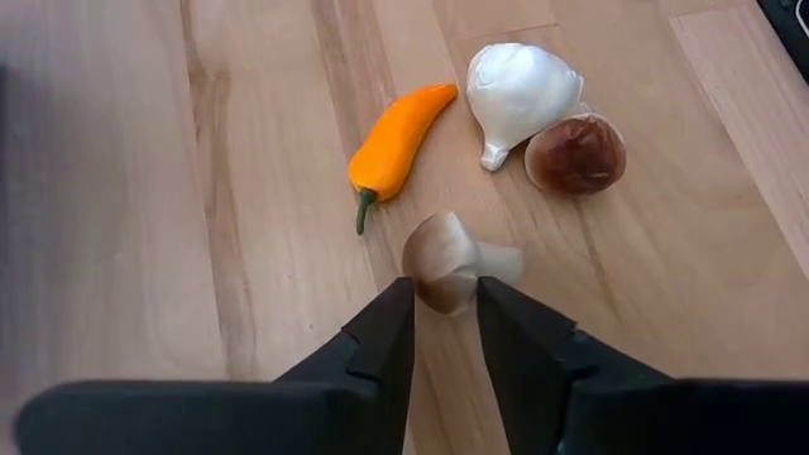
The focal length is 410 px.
To crop this photo so the pale mushroom at x=445, y=260 stays in but the brown-capped mushroom at x=575, y=153 is cut off, which side should I trim from, left or right?
=> right
Should a planner that only sees the left half of the picture be able to grasp the brown-capped mushroom at x=575, y=153?
=> no
A scan reads the image's pixels row by row starting from the bottom. Which does it reach first, the pale mushroom at x=445, y=260 or the orange pepper at x=395, y=133?
=> the pale mushroom
If the picture were reflected across its vertical centre line, is the orange pepper at x=395, y=133 then to the right or left of the white garlic bulb?
=> right
Which arrow key, right or left, moves a cursor on this image from the white garlic bulb toward the orange pepper at x=395, y=133?
=> left
